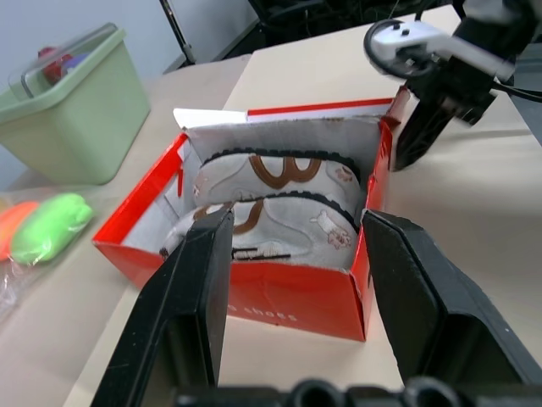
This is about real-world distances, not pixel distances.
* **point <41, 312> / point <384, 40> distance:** 39.7 cm
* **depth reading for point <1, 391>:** 27.5 cm
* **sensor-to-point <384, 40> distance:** 24.2 cm
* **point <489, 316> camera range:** 6.1 cm
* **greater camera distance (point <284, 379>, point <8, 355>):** point <8, 355>
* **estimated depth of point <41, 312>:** 32.9 cm
